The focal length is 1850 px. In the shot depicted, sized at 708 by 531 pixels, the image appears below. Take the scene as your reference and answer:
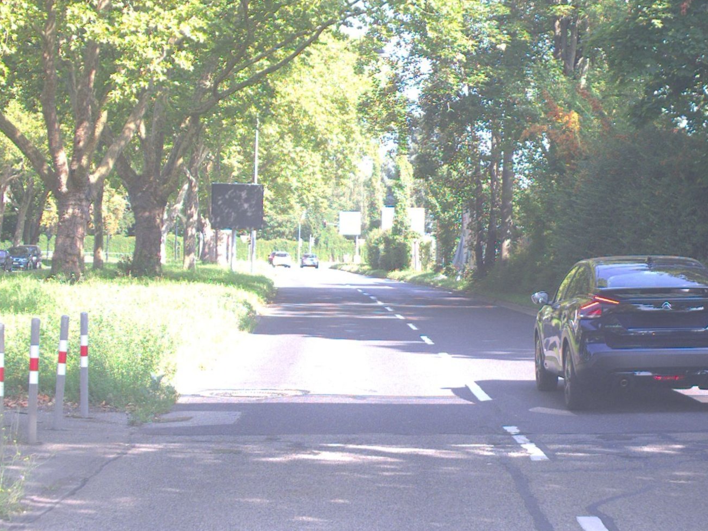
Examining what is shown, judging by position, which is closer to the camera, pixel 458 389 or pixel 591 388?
pixel 591 388

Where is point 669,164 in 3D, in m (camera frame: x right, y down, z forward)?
(5.82, -1.85, 34.02)

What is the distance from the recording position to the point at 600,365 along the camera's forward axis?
17.3 meters

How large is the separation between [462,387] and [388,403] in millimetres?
2131

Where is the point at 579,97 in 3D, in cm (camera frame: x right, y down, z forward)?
(565, -420, 4644)

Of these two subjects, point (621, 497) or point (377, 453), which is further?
point (377, 453)

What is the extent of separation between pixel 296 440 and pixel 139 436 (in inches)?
57.5

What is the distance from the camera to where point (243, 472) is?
1294cm

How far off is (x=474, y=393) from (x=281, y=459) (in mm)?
6892

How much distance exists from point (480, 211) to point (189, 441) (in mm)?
53200

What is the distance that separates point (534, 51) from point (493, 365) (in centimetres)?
2982

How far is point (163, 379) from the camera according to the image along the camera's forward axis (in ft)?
62.5

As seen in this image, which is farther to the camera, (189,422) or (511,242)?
(511,242)

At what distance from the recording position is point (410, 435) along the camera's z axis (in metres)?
15.7

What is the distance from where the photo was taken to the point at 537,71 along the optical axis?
5334 centimetres

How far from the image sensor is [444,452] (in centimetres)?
1429

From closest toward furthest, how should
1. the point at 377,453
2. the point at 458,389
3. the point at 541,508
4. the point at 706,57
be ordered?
the point at 541,508 < the point at 377,453 < the point at 458,389 < the point at 706,57

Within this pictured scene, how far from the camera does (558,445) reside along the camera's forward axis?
14576mm

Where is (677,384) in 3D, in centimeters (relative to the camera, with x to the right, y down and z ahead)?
(296, 108, 1684)

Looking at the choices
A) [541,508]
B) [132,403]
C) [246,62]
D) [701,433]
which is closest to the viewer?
[541,508]

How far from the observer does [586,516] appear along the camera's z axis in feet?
35.2

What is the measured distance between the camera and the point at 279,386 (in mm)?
21522

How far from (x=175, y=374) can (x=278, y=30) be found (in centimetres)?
3589
